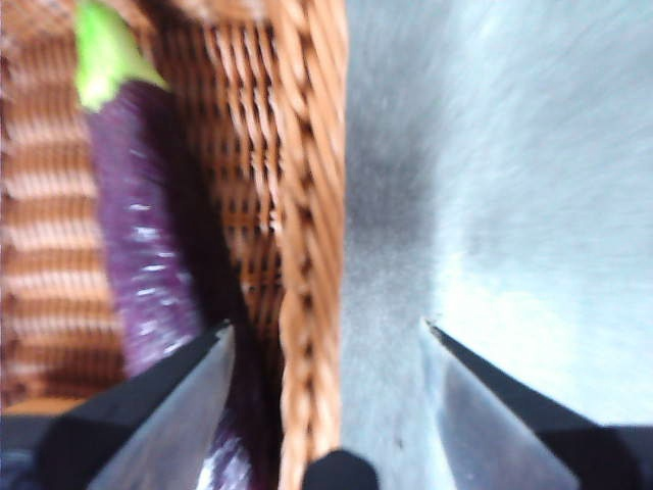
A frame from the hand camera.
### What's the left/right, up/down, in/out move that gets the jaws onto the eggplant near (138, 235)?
6.0 cm left; 2.3 cm up; 1.8 cm forward

